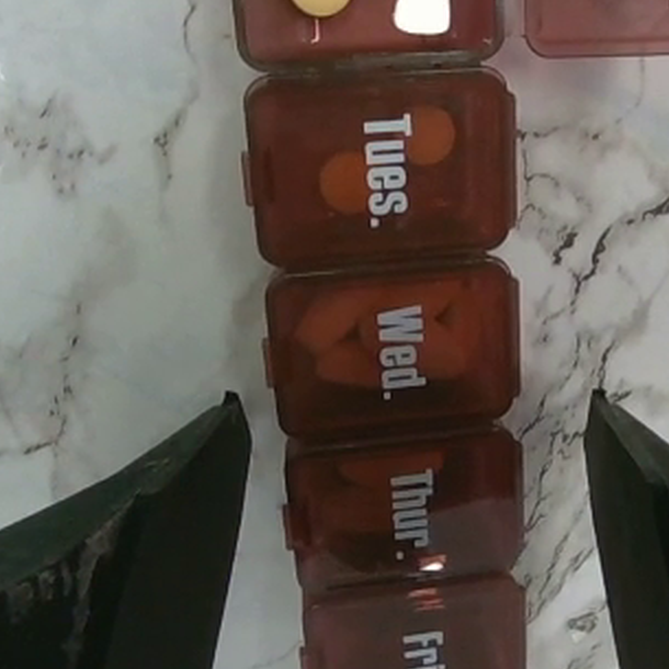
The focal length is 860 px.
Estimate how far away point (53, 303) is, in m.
0.146
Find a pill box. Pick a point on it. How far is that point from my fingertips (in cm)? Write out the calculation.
Where the fingertips would meet: at (413, 425), depth ≈ 14.9 cm
Pill box: at (378, 165), depth ≈ 12.6 cm
Ahead = object depth - fingertip depth = 12.6 - 14.9 = -2.3 cm
Right of the fingertips ≈ -0.4 cm
Down from the fingertips ≈ -4.1 cm
Total distance = √(ahead² + right² + down²) = √((-2.3)² + (-0.4)² + (-4.1)²) = 4.7 cm
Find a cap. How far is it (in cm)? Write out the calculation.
Location: (426, 509)
Edge pixels: (288, 523), (519, 498)
Span in the image = √((519 - 288)² + (523 - 498)²) = 232 px
Physical span ≈ 3.9 cm
Depth = focal length · physical span / span in the image = 860 · 3.9 / 232 = 14.5 cm
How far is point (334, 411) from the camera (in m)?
0.137
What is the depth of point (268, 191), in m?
0.125
